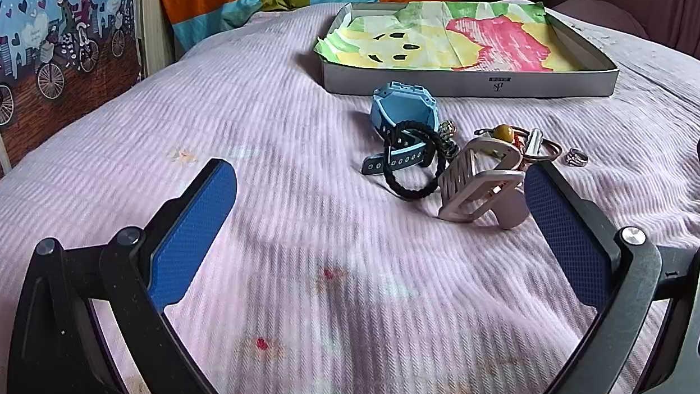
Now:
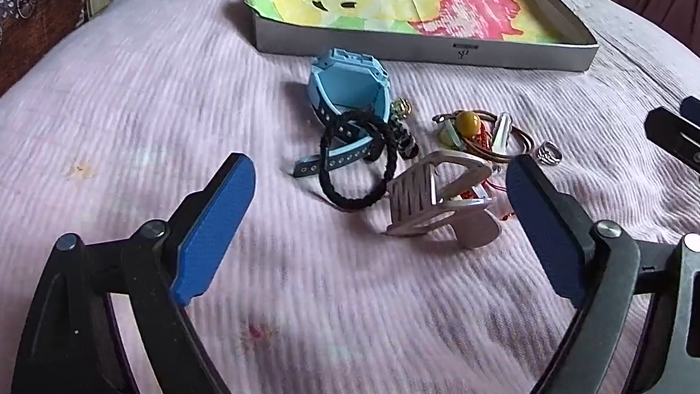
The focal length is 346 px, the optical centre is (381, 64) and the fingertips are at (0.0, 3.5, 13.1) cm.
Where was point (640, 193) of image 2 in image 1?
[664, 185]
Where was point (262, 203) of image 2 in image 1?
[339, 186]
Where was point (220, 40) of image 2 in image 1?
[295, 79]
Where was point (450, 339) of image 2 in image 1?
[493, 290]
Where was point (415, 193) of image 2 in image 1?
[460, 177]
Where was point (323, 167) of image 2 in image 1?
[386, 162]
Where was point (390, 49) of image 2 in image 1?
[437, 87]
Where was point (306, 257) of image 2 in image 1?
[373, 224]
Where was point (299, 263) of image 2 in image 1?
[367, 227]
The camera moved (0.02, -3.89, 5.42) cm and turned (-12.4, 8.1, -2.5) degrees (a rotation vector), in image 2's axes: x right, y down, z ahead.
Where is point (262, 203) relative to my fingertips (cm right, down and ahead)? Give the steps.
Same point in image 1: (339, 186)
Lens distortion: too large to triangulate
Estimated depth ≈ 15.0 cm
Right of the camera ≈ -5.7 cm
Down from the camera ≈ 6.7 cm
Offset = (right, down, depth) − fingertips = (-5.7, 6.7, 15.0) − (0.0, 3.5, 13.1) = (-5.7, 3.2, 1.9) cm
Would closing now pinch that exact spot? no
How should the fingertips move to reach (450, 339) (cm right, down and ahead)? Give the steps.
Same point in image 1: (493, 290)
Lens distortion: too large to triangulate
Estimated depth ≈ 11.5 cm
Right of the camera ≈ 3.1 cm
Down from the camera ≈ 12.1 cm
Offset = (right, down, depth) − fingertips = (3.1, 12.1, 11.5) − (0.0, 3.5, 13.1) = (3.1, 8.6, -1.6) cm
Would closing now pinch that exact spot? no
